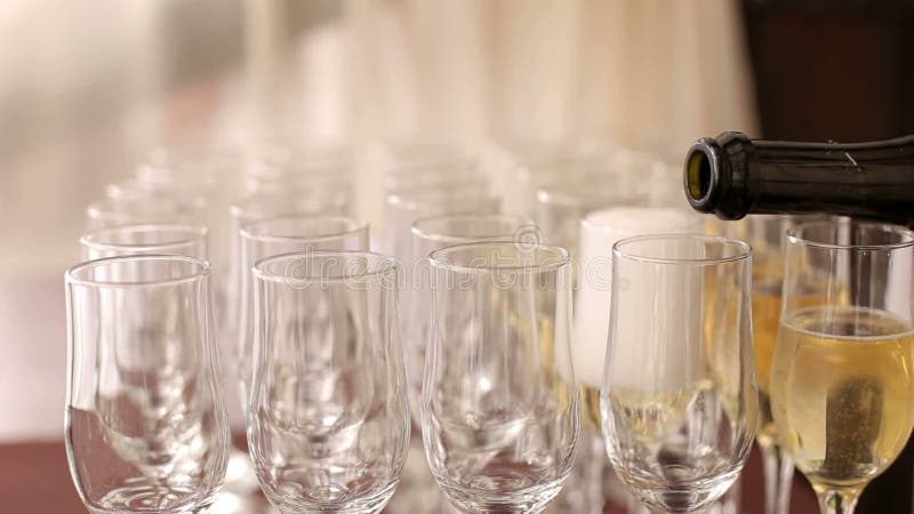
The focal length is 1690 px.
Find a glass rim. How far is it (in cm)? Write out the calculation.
Position in the image: (129, 258)
Edges: (64, 274), (211, 267)
Span in pixels = √((211 - 64)² + (274 - 267)²) = 147 px
True span ≈ 5.4 cm
Depth = focal length × true span / span in pixels = 1690 × 5.4 / 147 = 62.1 cm
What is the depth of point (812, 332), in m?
0.654
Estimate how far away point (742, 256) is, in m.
0.618
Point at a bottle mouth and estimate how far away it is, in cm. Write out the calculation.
Position in the image: (700, 175)
Edges: (699, 211), (703, 138)
Span in pixels = √((703 - 699)² + (211 - 138)²) = 73 px
True span ≈ 2.7 cm
Depth = focal length × true span / span in pixels = 1690 × 2.7 / 73 = 62.5 cm
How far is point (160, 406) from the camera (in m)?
0.638
